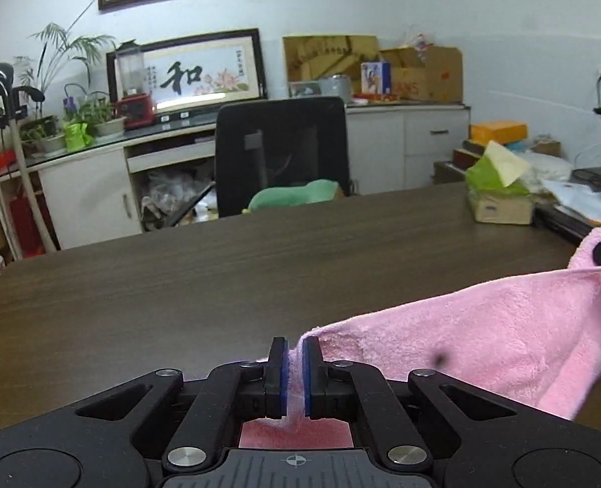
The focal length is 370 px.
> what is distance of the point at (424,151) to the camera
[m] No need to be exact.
Approx. 1.69 m.
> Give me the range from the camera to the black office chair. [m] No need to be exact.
Approx. 1.15 m.
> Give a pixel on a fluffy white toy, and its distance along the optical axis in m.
Not found.
